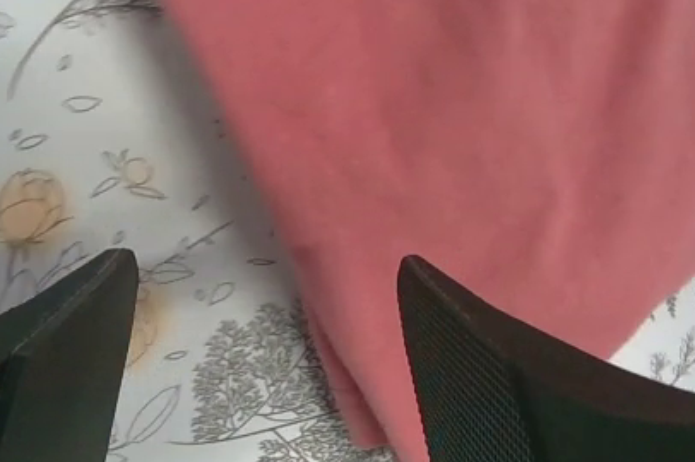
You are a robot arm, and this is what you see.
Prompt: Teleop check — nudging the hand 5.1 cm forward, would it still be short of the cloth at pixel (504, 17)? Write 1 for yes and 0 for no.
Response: 1

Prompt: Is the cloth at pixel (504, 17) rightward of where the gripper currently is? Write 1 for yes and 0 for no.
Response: 1

